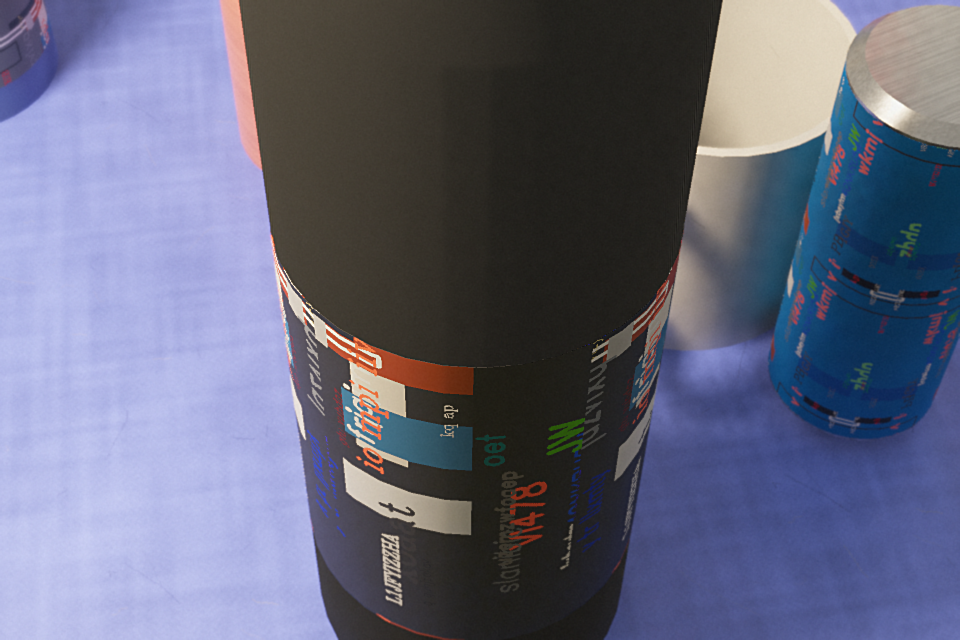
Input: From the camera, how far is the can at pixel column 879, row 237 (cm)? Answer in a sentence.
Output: The distance between the lens and the can at pixel column 879, row 237 is 40.5 centimetres.
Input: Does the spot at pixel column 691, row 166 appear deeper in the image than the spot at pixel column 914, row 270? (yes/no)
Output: No.
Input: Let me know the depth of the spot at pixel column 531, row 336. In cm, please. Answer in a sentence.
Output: The camera sees the spot at pixel column 531, row 336 at a depth of 29.4 centimetres.
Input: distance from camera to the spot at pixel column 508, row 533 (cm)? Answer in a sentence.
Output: The picture puts the spot at pixel column 508, row 533 at a depth of 34.9 centimetres.
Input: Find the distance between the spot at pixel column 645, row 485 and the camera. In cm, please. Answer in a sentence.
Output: The spot at pixel column 645, row 485 appears at a camera distance of 46.6 centimetres.
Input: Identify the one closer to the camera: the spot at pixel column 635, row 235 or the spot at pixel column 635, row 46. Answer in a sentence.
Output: Between the spot at pixel column 635, row 235 and the spot at pixel column 635, row 46, the one that comes first in depth is the spot at pixel column 635, row 46.
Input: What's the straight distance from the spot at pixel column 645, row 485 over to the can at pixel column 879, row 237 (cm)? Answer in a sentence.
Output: The spot at pixel column 645, row 485 and the can at pixel column 879, row 237 sit about 10.9 centimetres from each other.
